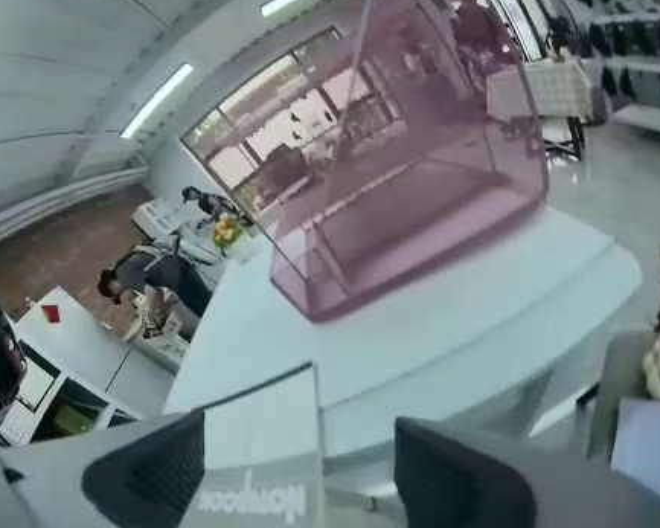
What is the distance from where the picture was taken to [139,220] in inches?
121.09

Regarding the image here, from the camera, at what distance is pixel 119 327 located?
200.5 centimetres

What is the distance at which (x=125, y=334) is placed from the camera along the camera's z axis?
202.0 cm

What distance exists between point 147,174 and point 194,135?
1.194m

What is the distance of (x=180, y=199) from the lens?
4.049 metres

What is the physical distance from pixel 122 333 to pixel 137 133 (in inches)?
126.56

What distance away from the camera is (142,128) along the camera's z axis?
2.913 m

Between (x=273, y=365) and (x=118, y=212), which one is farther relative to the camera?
(x=118, y=212)

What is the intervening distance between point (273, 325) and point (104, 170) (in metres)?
4.680

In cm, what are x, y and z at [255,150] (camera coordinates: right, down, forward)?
(-137.7, -224.0, 423.9)

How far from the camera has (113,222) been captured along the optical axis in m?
2.691

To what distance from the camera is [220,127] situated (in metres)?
3.888

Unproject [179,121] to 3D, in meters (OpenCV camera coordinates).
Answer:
(-2.574, -2.695, 3.440)

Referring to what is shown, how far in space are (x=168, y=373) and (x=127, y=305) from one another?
128.5cm

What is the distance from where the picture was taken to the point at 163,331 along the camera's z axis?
1815mm

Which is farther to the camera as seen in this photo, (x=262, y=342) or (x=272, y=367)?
(x=262, y=342)

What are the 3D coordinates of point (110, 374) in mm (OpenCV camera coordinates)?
(-1712, 797, 1191)

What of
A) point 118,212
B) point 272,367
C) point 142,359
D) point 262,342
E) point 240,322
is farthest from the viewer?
point 118,212

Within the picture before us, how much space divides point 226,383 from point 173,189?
4965 mm

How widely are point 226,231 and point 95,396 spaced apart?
174.4 centimetres

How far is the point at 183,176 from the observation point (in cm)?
391.2

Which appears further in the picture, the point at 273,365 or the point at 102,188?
the point at 102,188

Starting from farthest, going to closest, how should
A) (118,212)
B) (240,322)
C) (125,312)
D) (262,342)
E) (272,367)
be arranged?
(118,212)
(125,312)
(240,322)
(262,342)
(272,367)
